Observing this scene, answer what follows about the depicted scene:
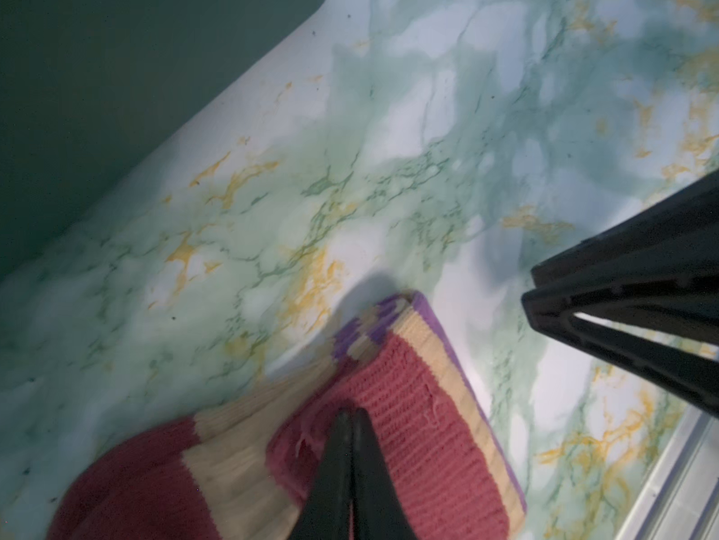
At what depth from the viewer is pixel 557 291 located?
0.340ft

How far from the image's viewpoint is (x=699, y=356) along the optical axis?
0.294 ft

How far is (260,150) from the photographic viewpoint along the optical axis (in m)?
0.112

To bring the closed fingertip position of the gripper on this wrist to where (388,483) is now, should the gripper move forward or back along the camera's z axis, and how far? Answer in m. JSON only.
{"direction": "back", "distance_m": 0.027}

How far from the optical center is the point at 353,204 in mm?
122

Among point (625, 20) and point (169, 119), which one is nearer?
point (169, 119)

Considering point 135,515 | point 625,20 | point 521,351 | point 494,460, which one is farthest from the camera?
point 625,20

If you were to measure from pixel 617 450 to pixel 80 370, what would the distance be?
9.05 inches

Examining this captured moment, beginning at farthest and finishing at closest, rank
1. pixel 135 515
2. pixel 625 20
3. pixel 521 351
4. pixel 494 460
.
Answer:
pixel 625 20, pixel 521 351, pixel 494 460, pixel 135 515

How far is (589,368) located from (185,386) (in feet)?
0.585

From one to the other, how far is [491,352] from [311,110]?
0.124 m

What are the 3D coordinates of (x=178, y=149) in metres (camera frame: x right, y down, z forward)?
(-0.066, -0.041, 0.105)

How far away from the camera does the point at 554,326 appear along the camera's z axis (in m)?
0.113

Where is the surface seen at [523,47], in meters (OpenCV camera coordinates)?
(0.081, -0.102, 0.145)

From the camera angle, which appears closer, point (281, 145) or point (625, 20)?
point (281, 145)

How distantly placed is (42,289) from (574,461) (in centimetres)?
22.3

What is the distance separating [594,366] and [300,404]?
5.59 inches

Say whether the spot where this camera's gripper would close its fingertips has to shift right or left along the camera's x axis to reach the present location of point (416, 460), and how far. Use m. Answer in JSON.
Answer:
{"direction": "right", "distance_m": 0.023}

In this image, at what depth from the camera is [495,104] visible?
5.53 inches

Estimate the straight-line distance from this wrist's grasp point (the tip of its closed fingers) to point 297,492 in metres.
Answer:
0.029

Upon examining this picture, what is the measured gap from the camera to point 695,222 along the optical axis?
0.086m

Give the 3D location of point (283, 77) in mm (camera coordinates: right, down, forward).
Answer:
(-30, -72, 115)

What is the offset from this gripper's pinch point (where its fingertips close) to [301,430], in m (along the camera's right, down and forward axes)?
(-0.015, 0.004, 0.003)

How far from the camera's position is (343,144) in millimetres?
121

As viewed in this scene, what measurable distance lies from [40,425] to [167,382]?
3.7 cm

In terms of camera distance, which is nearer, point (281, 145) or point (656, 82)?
point (281, 145)

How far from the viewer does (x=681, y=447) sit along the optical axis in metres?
0.168
